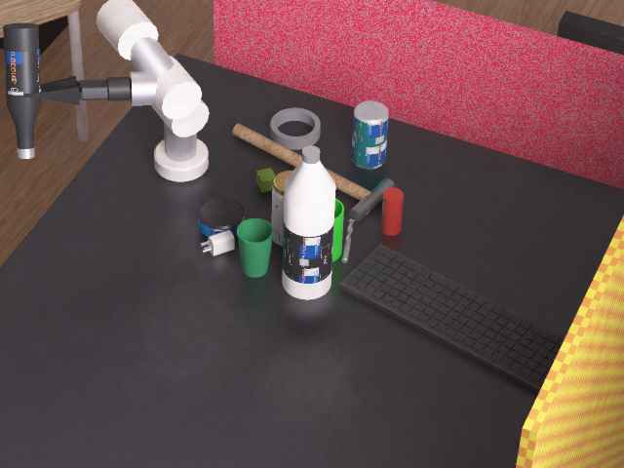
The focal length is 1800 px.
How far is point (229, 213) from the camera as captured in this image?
130.20 inches

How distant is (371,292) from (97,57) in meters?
2.145

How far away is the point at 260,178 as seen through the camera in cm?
338.6

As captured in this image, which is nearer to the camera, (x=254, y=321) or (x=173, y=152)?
(x=254, y=321)

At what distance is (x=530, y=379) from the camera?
10.035ft

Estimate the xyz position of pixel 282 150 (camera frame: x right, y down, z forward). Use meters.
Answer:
(-0.057, -0.160, 3.452)

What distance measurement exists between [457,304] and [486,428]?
0.271 metres

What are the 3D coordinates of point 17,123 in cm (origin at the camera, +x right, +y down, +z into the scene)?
(-51.1, -19.2, 312.6)

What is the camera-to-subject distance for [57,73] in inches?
199.46

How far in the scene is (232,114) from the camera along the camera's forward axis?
11.692 feet

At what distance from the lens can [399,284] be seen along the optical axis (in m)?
3.211

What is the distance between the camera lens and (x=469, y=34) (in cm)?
360.0

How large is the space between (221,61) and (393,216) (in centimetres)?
80.6

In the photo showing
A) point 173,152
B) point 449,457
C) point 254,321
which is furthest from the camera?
point 173,152

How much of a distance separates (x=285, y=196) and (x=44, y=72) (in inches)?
84.79

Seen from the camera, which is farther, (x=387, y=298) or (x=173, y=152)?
(x=173, y=152)

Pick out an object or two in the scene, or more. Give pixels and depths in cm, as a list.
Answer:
- hammer (341, 182): 339.2 cm

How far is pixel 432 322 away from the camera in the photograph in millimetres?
3146
